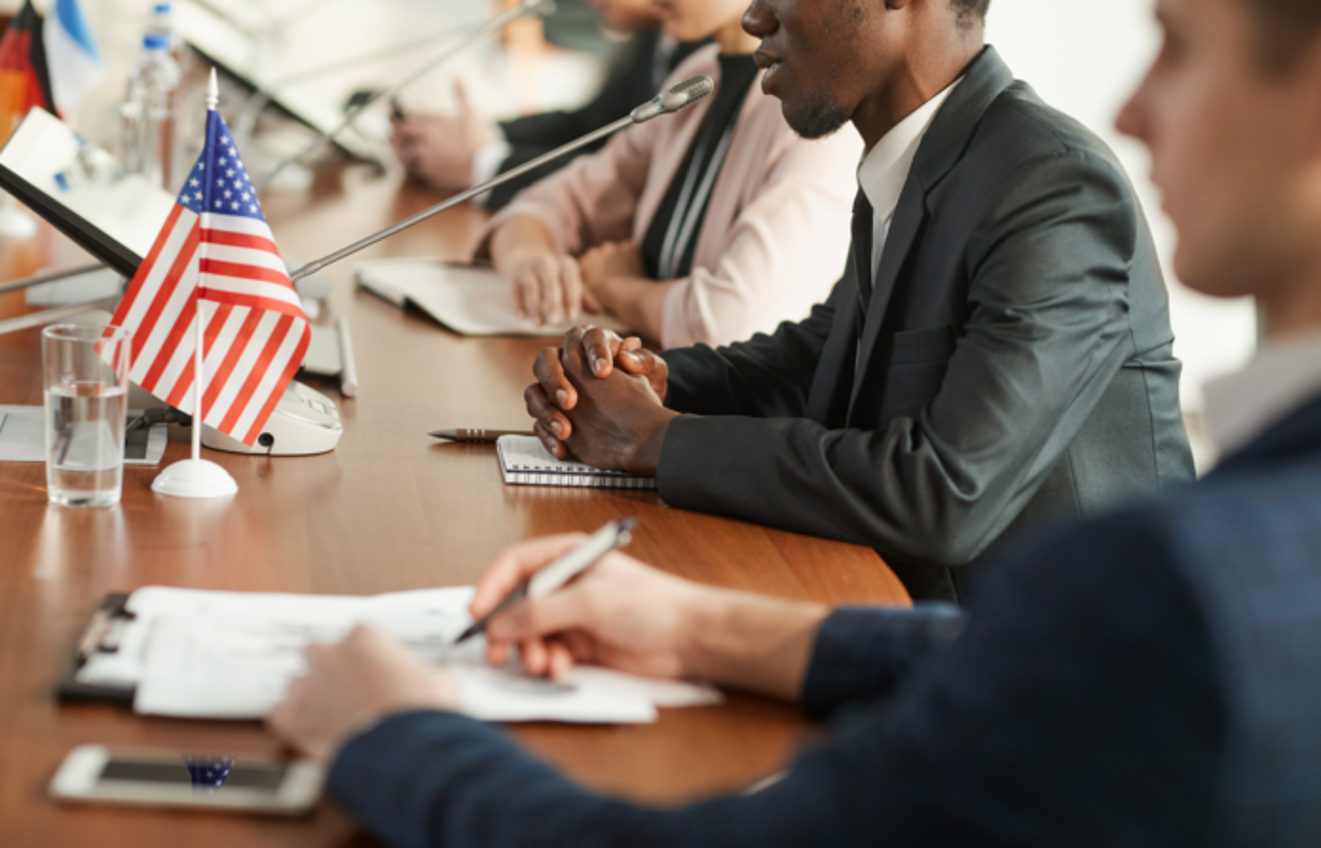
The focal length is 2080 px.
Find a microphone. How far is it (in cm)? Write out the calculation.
Pixel: (638, 114)
Edge pixels: (293, 277), (710, 80)
Span in the image = √((710 - 293)² + (277 - 80)²) = 461 px
True span ≈ 36.0 cm
Depth = focal length · true span / span in the image = 2080 · 36.0 / 461 = 162.4 cm
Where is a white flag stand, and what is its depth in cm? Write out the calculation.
Pixel: (198, 467)
Edge pixels: (194, 494), (213, 69)
Span in the image = √((213 - 194)² + (494 - 69)²) = 425 px
True span ≈ 29.1 cm
Depth = focal length · true span / span in the image = 2080 · 29.1 / 425 = 142.4 cm
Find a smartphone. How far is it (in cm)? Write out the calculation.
Pixel: (186, 780)
Edge pixels: (55, 773), (319, 788)
Span in the image = √((319 - 55)² + (788 - 773)²) = 264 px
True span ≈ 13.1 cm
Depth = focal length · true span / span in the image = 2080 · 13.1 / 264 = 103.2 cm
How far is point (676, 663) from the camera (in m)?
1.16
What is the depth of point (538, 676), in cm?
114.9
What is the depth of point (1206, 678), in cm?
82.8
